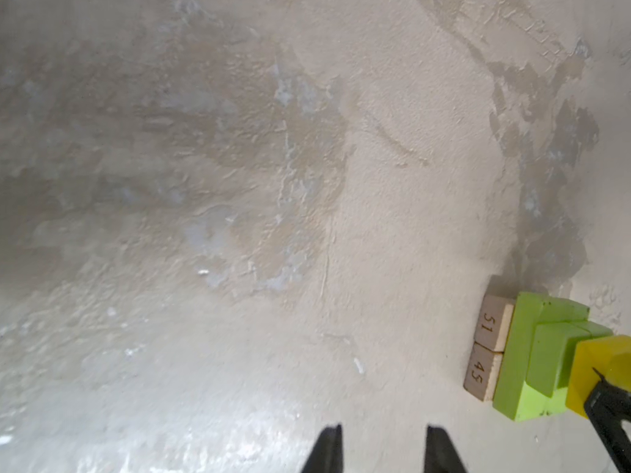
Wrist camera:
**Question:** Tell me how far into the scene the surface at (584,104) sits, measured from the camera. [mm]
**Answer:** 241 millimetres

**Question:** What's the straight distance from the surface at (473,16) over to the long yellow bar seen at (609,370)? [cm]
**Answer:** 16.9 centimetres

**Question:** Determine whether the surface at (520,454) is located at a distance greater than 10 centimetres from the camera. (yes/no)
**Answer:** yes

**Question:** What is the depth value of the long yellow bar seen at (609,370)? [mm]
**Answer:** 179 millimetres

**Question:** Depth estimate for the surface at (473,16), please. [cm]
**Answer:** 17.7 centimetres

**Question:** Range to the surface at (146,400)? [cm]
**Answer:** 14.5 centimetres

